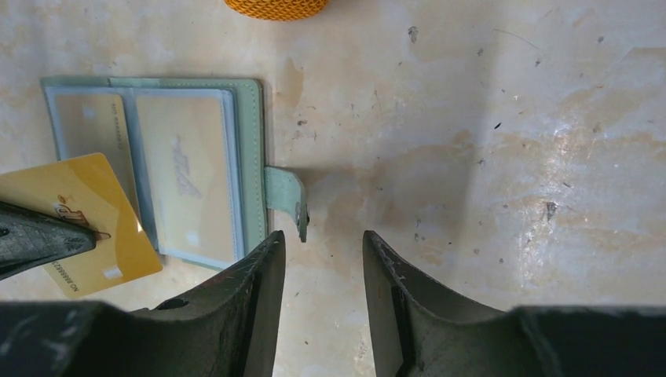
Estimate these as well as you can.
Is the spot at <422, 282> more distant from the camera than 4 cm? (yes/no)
Yes

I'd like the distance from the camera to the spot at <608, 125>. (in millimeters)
The spot at <608, 125> sits about 114 mm away.

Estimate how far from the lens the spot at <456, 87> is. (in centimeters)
The spot at <456, 87> sits about 12.8 cm away.

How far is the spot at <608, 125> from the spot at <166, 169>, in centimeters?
Just about 19.6 cm.

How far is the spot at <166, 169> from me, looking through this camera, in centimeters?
About 18.3 cm.

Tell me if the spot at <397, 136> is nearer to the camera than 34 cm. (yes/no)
Yes

